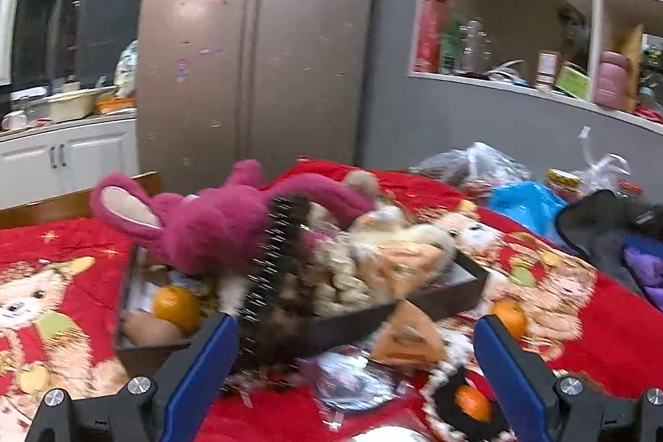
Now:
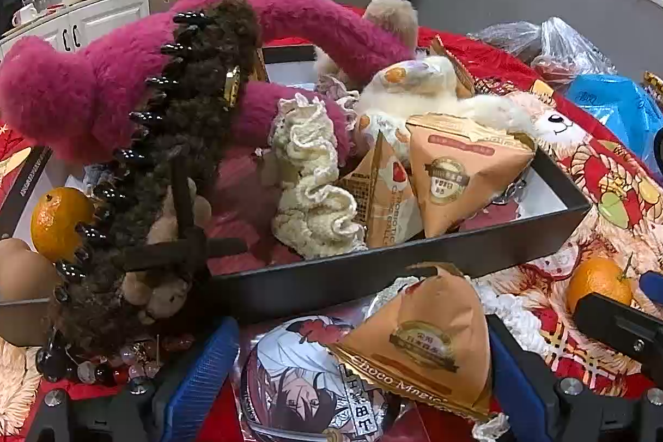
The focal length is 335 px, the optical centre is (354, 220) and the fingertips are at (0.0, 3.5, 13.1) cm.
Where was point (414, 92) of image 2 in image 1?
[379, 229]
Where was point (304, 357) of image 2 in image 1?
[345, 362]
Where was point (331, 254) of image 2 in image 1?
[355, 309]
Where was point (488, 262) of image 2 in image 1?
[433, 312]
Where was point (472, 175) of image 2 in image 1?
[416, 268]
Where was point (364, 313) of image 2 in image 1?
[370, 342]
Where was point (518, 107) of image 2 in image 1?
[445, 226]
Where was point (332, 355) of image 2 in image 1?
[359, 360]
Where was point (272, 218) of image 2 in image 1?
[309, 302]
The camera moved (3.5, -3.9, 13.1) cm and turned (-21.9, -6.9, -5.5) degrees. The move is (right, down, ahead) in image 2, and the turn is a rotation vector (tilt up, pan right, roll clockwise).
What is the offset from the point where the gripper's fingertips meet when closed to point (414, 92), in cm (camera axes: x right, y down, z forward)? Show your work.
Match in image 1: (379, 229)
Lens distortion: too large to triangulate
Estimated depth ~ 16.7 cm
Right of the camera ~ 3.2 cm
Down from the camera ~ -6.8 cm
From the fingertips = (right, down, depth) - fingertips = (3.2, -6.8, 16.7) - (0.0, 3.5, 13.1) = (3.2, -10.3, 3.6) cm
Would the fingertips close on that exact spot? no
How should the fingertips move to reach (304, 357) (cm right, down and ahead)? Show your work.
Match in image 1: (345, 362)
Lens distortion: small
With the camera's turn undone = (345, 362) rotated by (21.9, 6.9, 5.5) degrees = (378, 227)
Shift in y = 227 - 357 = -130 px
Pixels from centre = 227 - 220 = 7 px
Depth = (focal length * move down - pixels from centre * move ahead) / shift = (335 * (-3.9) - 7 * 13.1) / (-130) = (-1306.5 - 91.7) / (-130) = -1398.2 / (-130) = 10.8 cm
Right of the camera ~ -1.7 cm
Down from the camera ~ 4.7 cm
From the fingertips = (right, down, depth) - fingertips = (-1.7, 4.7, 10.8) - (0.0, 3.5, 13.1) = (-1.7, 1.2, -2.3) cm
Would the fingertips close on that exact spot? yes
